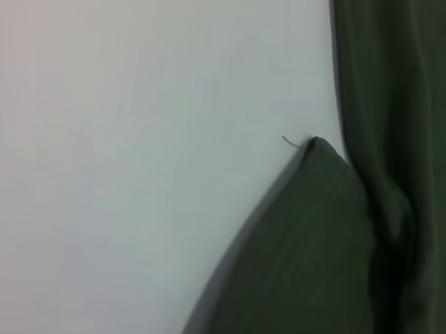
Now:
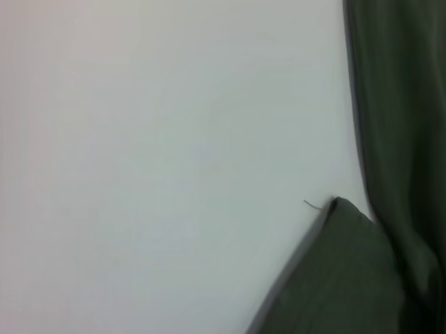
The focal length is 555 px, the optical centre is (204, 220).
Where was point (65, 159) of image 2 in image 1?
[33, 58]
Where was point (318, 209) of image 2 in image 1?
[296, 146]
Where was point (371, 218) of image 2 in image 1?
[346, 160]
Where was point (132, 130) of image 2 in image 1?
[107, 39]
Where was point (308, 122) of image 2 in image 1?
[288, 58]
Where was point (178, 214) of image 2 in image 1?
[154, 134]
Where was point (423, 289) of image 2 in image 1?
[395, 234]
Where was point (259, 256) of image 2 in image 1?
[235, 187]
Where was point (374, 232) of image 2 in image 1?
[349, 174]
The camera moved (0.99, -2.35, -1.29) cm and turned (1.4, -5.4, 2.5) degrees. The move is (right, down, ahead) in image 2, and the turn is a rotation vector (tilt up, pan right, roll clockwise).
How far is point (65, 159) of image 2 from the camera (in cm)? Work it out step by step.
In image 1: (33, 58)
Lens distortion: small
Without the rotation = (33, 58) rotated by (-1.4, 5.4, -2.5) degrees = (83, 83)
Parallax in y = 83 - 159 = -76 px
Pixels from centre = 83 - 220 = -137 px
Depth = (focal length · move down - pixels from centre · move ahead) / parallax = (555 · (-2.35) - (-137) · (-1.29)) / (-76) = (-1304.25 - 176.73) / (-76) = -1480.98 / (-76) = 19.5 cm
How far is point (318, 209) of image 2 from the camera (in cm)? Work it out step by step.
In image 1: (296, 146)
Lens distortion: small
Without the rotation = (296, 146) rotated by (-1.4, 5.4, -2.5) degrees = (347, 153)
Parallax in y = 153 - 209 = -56 px
Pixels from centre = 153 - 220 = -67 px
Depth = (focal length · move down - pixels from centre · move ahead) / parallax = (555 · (-2.35) - (-67) · (-1.29)) / (-56) = (-1304.25 - 86.43) / (-56) = -1390.68 / (-56) = 24.8 cm
